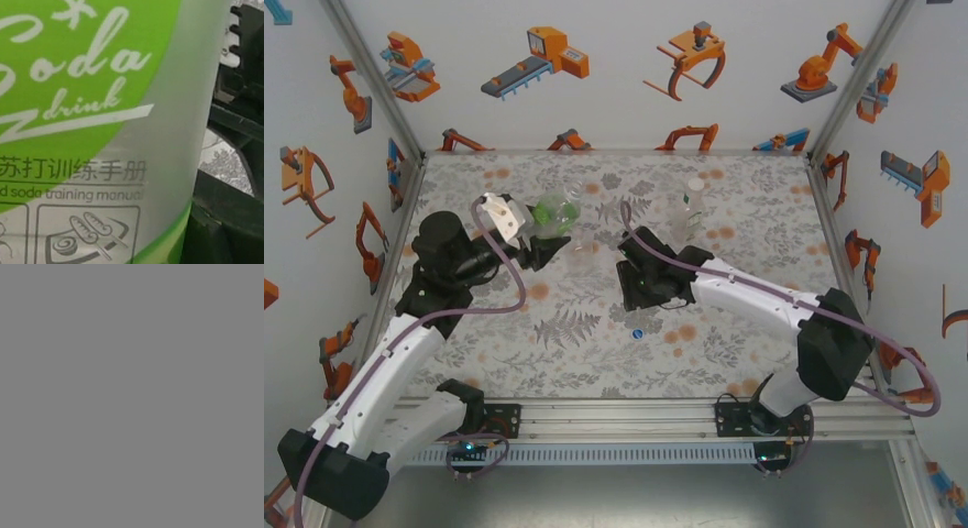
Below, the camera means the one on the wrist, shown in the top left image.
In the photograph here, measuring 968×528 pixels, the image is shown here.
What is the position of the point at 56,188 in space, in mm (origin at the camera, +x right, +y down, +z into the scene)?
(-12, 9, 73)

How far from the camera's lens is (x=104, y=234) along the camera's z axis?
0.080 m

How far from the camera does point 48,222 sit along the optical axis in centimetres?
7.6

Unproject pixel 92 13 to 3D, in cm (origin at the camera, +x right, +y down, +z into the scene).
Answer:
(-0.5, -1.5, 6.1)

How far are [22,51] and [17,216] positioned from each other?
0.090ft

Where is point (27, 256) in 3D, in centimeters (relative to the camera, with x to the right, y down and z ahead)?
(-1.7, 2.0, 7.9)

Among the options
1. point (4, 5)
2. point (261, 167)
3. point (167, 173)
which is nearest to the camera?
point (4, 5)

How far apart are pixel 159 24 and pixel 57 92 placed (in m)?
0.017

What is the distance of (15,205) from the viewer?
7.4cm

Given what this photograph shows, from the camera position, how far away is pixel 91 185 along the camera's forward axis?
75mm

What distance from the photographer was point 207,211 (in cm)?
8.9

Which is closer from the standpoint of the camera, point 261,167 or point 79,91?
point 79,91

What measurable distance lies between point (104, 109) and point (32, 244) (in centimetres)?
2.6

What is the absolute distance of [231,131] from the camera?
292 millimetres

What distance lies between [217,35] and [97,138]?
24 mm

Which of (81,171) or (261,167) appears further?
(261,167)

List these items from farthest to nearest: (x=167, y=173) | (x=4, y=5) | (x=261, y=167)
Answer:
(x=261, y=167) > (x=167, y=173) > (x=4, y=5)

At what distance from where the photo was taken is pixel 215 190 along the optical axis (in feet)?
0.332

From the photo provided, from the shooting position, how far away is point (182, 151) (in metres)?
0.080

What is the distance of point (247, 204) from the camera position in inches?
3.72

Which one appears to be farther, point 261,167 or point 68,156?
point 261,167
